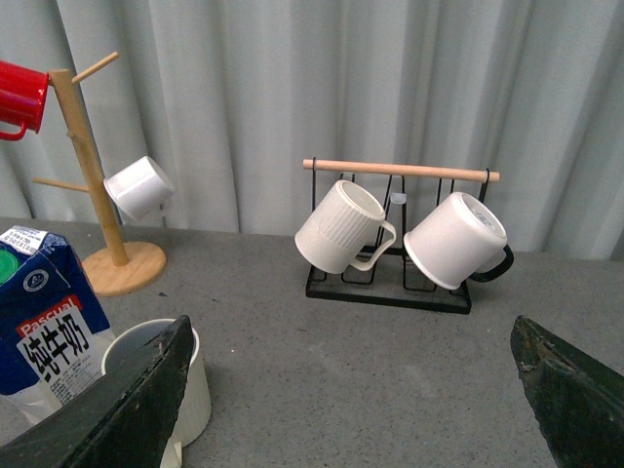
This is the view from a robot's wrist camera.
the spot at (219, 250) depth (cm): 64.5
the spot at (203, 240) depth value (cm): 67.2
the spot at (13, 337) depth value (cm): 26.0
distance camera to the spot at (62, 424) (cm): 6.3
the spot at (203, 200) observed depth (cm): 66.5
the spot at (141, 226) depth from viewpoint (cm): 71.1
the spot at (344, 379) camera distance (cm): 42.3
